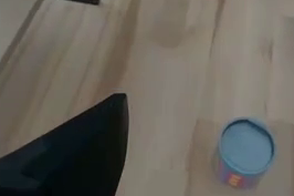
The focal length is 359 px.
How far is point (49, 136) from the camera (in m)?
0.076
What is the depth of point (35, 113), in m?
0.451
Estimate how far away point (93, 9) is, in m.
0.562
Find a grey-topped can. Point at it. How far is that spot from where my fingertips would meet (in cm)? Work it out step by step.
Where the fingertips would meet: at (231, 115), depth ≈ 11.0 cm
Grey-topped can: at (245, 152), depth ≈ 39.4 cm
Ahead = object depth - fingertip depth = 39.4 - 11.0 = 28.4 cm
Right of the fingertips ≈ 4.3 cm
Down from the fingertips ≈ 9.0 cm
Distance = sqrt(ahead^2 + right^2 + down^2) = sqrt(28.4^2 + 4.3^2 + 9.0^2) = 30.1 cm
